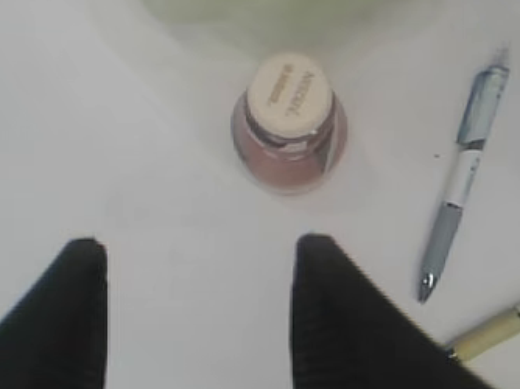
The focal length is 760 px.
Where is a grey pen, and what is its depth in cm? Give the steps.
Position in the image: (489, 84)
Edges: (419, 292), (500, 52)
Span in the image = sqrt((500 - 419)**2 + (292 - 52)**2) = 253 px
Physical span ~ 14.4 cm
Depth = focal length * physical span / span in the image = 760 * 14.4 / 253 = 43.3 cm
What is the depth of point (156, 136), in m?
0.459
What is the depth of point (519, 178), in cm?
42.5
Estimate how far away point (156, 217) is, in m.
0.448
